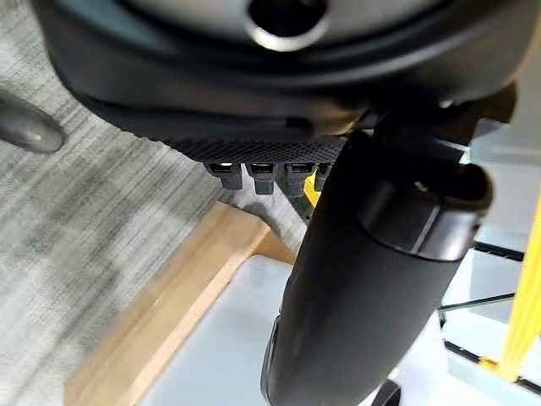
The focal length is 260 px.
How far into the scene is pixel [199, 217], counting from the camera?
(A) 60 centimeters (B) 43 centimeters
(A) 60 centimeters
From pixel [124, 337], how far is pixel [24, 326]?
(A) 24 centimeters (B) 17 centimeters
(B) 17 centimeters
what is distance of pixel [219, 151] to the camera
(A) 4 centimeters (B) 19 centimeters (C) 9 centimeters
(C) 9 centimeters
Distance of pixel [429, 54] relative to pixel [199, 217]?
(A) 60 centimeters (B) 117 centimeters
(A) 60 centimeters
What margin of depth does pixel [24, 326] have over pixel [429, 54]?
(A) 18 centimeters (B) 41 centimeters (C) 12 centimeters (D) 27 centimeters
(B) 41 centimeters
